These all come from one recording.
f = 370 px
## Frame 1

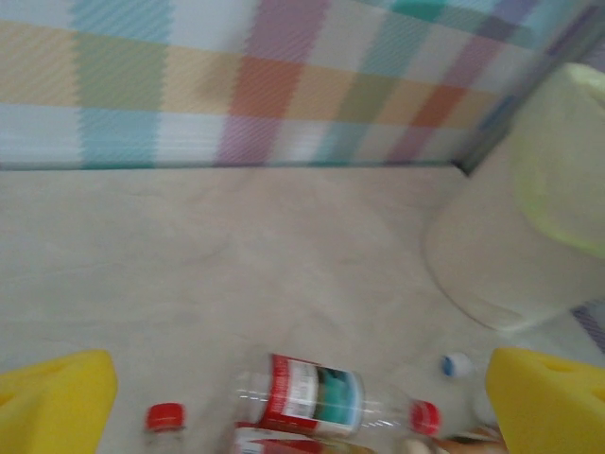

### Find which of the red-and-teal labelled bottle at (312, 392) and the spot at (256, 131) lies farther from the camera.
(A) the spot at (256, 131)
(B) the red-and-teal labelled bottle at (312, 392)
A

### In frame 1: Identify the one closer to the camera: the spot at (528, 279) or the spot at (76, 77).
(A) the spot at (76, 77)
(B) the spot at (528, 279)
A

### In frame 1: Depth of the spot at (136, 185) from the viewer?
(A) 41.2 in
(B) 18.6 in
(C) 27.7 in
B

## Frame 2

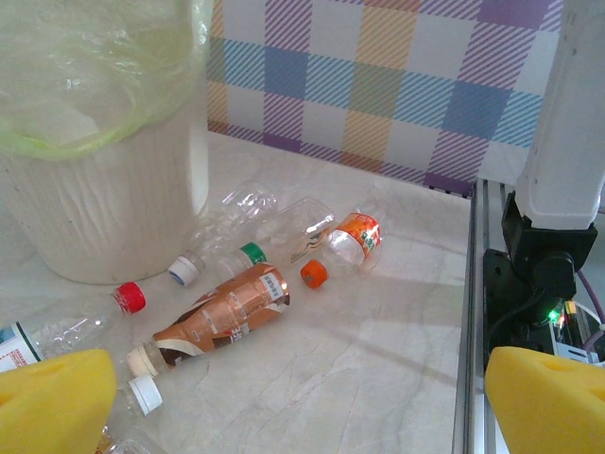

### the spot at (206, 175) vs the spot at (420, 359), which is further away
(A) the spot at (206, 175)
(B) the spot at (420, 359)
A

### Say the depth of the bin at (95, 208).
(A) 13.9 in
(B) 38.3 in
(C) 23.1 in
A

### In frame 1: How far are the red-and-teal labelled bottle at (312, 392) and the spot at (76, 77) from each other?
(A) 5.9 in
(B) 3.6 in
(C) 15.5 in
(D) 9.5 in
C

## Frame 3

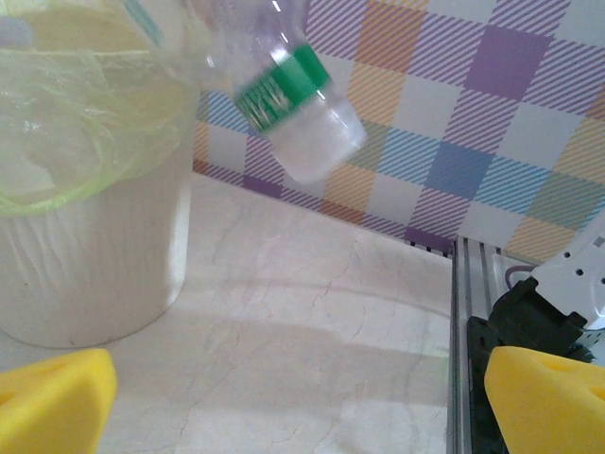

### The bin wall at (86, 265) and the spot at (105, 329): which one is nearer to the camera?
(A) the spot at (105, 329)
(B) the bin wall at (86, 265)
B

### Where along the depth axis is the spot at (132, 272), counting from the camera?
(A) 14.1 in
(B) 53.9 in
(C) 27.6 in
A

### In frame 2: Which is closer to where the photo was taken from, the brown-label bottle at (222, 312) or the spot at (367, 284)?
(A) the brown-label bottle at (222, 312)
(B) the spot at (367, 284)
A

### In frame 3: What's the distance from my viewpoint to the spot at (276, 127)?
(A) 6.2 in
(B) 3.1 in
A

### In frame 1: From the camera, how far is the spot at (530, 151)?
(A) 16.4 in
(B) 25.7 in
A

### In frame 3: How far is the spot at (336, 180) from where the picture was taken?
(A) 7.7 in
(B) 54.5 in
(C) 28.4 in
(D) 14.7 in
C

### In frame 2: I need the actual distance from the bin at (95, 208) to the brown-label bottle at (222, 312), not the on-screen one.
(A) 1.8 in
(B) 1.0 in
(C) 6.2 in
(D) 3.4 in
C

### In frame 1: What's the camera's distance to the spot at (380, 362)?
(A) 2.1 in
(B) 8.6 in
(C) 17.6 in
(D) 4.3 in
C

